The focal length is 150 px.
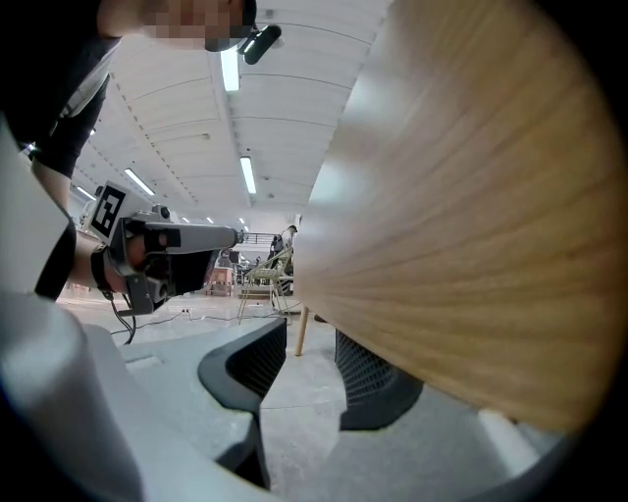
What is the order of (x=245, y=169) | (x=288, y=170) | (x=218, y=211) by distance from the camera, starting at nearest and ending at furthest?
(x=245, y=169), (x=288, y=170), (x=218, y=211)

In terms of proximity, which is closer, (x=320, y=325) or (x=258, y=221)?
(x=320, y=325)

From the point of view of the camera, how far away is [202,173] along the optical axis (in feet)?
9.601

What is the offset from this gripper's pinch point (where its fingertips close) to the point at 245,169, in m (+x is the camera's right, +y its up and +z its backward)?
(-1.312, 1.687, -2.478)

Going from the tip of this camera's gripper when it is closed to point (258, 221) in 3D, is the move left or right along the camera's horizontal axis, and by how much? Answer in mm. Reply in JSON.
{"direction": "left", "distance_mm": 1862}

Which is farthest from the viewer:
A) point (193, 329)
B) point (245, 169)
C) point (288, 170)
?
point (288, 170)

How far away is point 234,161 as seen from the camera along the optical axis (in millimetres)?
2738

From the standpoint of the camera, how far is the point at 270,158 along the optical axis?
108.46 inches

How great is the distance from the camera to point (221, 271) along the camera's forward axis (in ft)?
12.468

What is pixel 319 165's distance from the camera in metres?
3.028

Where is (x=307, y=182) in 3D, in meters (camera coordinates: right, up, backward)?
(-0.125, 1.774, -3.633)

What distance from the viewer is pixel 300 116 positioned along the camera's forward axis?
1.879 meters

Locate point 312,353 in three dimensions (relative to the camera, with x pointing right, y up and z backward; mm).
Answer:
(0, -548, -708)

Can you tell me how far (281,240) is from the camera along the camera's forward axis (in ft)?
10.333

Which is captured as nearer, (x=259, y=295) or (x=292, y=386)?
(x=292, y=386)

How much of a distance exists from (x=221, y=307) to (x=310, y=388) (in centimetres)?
209.3

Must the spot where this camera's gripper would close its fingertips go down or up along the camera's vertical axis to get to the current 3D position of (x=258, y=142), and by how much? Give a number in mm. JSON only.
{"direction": "up", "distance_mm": 2095}

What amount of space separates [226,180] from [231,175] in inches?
12.19

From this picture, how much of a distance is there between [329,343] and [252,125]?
3125 millimetres

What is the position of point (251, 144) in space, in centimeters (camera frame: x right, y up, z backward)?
(-115.5, 203.7, -236.0)

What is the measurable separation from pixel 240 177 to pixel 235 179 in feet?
0.661

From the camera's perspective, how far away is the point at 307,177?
11.316 ft

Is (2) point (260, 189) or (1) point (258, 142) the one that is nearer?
(1) point (258, 142)

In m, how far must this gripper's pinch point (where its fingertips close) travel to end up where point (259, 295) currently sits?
3.888

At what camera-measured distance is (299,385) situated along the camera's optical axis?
42.0cm

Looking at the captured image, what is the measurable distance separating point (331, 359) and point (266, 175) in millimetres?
3754

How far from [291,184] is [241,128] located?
1862 millimetres
